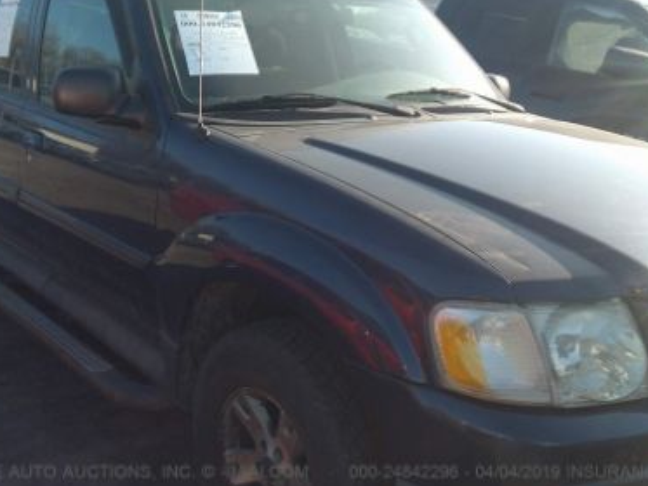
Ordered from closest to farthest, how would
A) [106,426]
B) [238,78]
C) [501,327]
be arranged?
[501,327] → [238,78] → [106,426]

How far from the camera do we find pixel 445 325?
197 cm

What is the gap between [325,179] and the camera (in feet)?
7.81

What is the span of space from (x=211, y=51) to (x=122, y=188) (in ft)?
1.90

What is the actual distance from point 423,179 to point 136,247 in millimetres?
1109

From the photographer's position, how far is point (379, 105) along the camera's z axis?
3222 millimetres

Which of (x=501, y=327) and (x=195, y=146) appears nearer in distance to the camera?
(x=501, y=327)

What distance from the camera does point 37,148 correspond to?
143 inches

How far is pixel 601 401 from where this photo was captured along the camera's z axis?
1.95 meters

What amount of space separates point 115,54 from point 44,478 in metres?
1.62

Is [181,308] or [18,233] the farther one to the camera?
[18,233]

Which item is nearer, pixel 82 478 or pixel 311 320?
pixel 311 320

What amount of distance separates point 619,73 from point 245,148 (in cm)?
366

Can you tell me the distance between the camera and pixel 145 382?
9.99 ft

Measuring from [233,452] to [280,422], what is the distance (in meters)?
0.27

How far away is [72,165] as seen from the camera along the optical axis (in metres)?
3.34

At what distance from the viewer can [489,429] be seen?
6.18 feet

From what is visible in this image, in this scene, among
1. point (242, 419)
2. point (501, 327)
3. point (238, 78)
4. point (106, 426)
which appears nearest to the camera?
point (501, 327)

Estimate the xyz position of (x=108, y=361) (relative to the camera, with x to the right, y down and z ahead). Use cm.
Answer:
(-83, 46, 325)

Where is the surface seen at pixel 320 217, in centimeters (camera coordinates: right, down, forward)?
(-1, -7, 226)

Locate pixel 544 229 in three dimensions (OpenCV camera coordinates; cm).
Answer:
(58, -3, 221)

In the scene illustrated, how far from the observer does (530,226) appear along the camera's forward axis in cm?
223

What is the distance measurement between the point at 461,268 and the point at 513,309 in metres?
0.16
